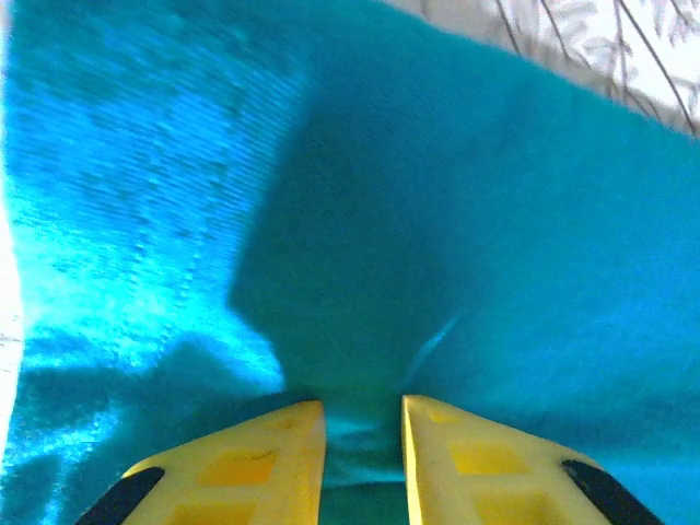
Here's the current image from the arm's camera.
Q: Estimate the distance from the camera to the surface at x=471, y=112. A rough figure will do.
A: 8 centimeters
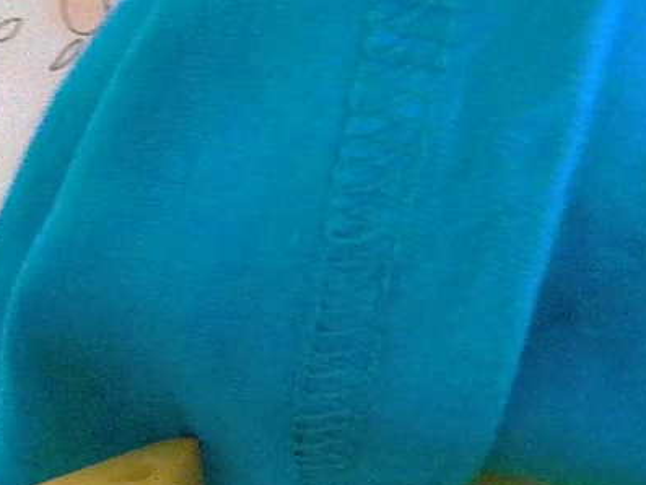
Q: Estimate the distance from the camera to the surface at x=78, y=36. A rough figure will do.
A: 10 centimeters
